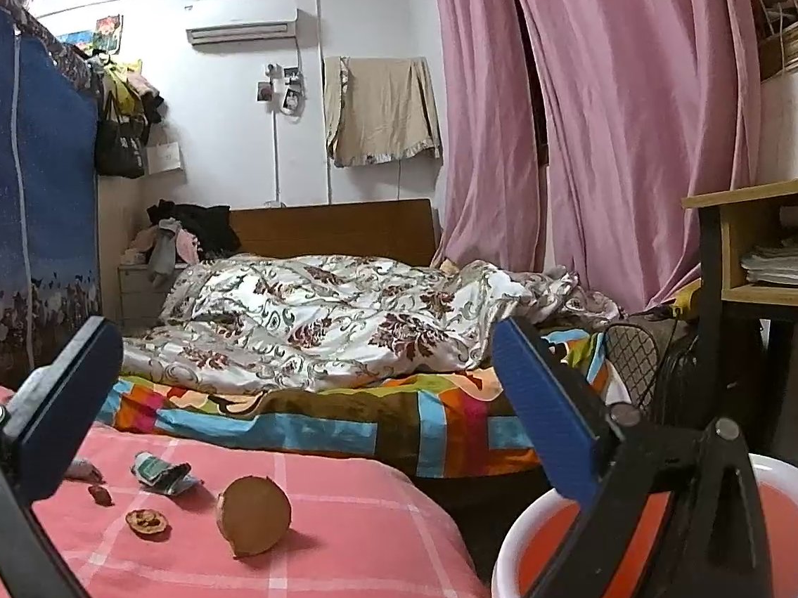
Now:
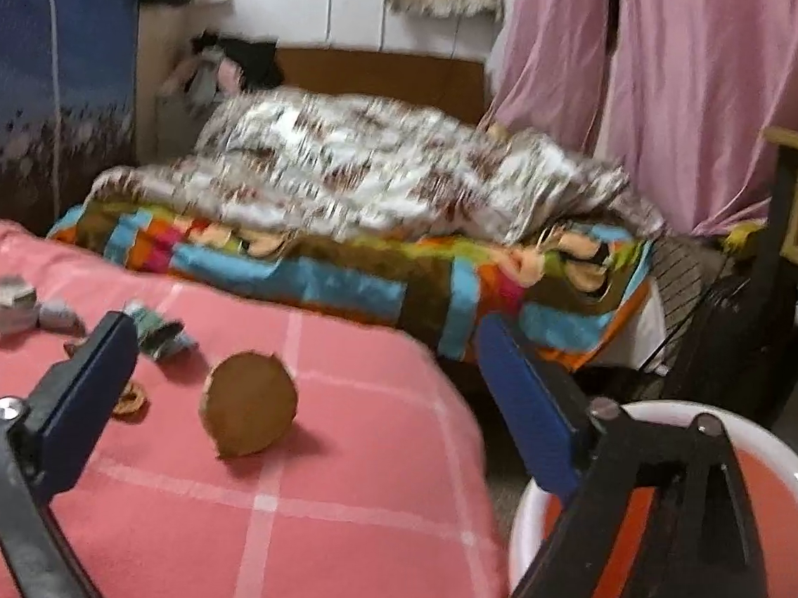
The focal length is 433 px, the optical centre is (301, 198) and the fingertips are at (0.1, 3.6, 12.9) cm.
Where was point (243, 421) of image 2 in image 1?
[252, 528]
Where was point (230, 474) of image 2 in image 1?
[246, 568]
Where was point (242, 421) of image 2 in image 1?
[251, 527]
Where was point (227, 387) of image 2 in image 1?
[235, 503]
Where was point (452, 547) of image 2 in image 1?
out of view
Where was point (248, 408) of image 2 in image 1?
[255, 516]
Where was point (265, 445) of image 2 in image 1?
[270, 546]
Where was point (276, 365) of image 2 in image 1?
[271, 484]
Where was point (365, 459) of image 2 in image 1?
[354, 548]
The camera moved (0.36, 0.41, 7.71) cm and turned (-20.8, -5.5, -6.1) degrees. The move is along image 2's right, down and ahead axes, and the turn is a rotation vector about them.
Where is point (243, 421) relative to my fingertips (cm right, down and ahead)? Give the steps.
In image 1: (252, 528)
Lens distortion: too large to triangulate
Estimated depth ~ 17.7 cm
Right of the camera ~ -2.7 cm
Down from the camera ~ 10.2 cm
Offset = (right, down, depth) - fingertips = (-2.7, 10.2, 17.7) - (0.1, 3.6, 12.9) = (-2.8, 6.6, 4.8) cm
Is that point where the fingertips would close? no
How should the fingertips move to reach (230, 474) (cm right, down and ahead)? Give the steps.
In image 1: (246, 568)
Lens distortion: too large to triangulate
Estimated depth ~ 17.0 cm
Right of the camera ~ -3.3 cm
Down from the camera ~ 12.9 cm
Offset = (right, down, depth) - fingertips = (-3.3, 12.9, 17.0) - (0.1, 3.6, 12.9) = (-3.4, 9.3, 4.1) cm
Is that point where the fingertips would close? no
